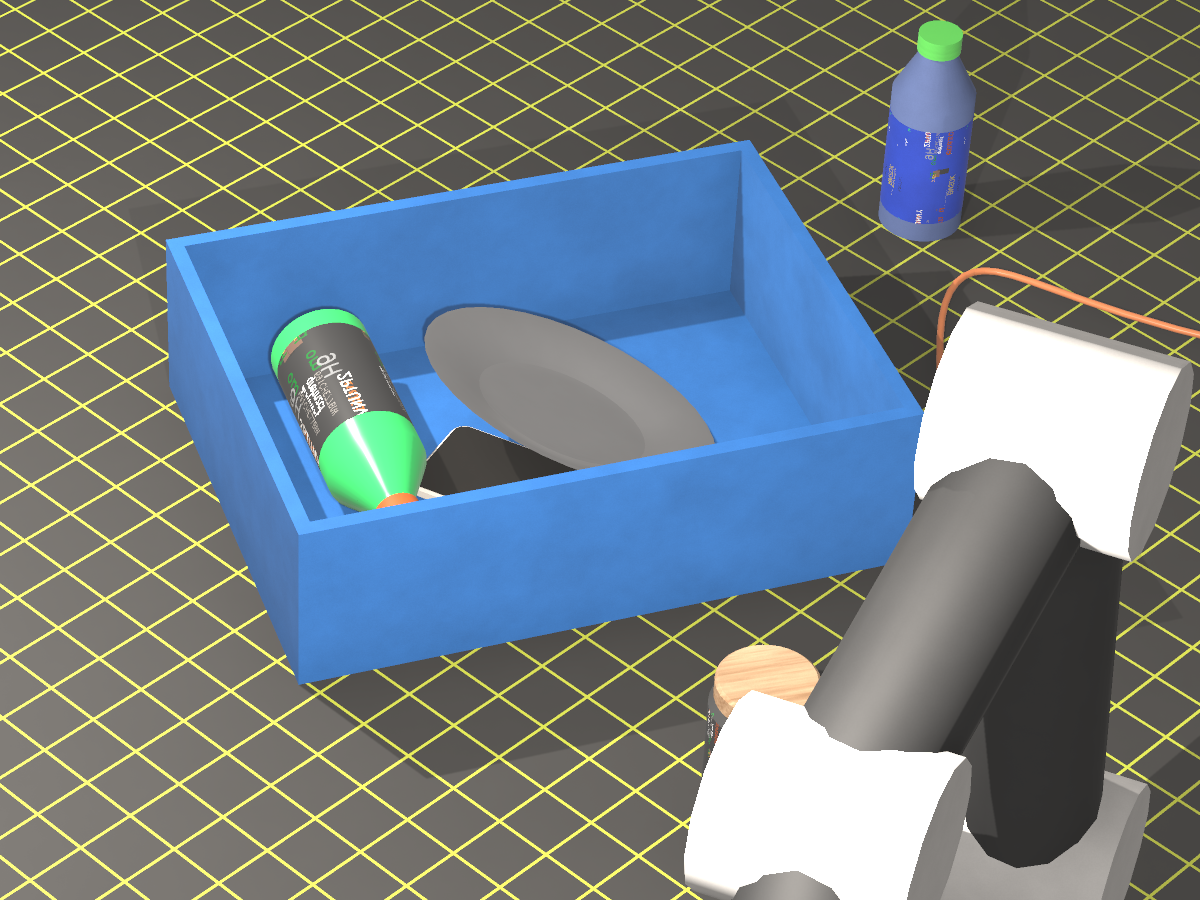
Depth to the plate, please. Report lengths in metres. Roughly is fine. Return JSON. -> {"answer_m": 2.8}
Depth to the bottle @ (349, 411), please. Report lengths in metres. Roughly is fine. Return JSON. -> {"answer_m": 2.7}
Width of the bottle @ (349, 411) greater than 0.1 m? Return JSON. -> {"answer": false}
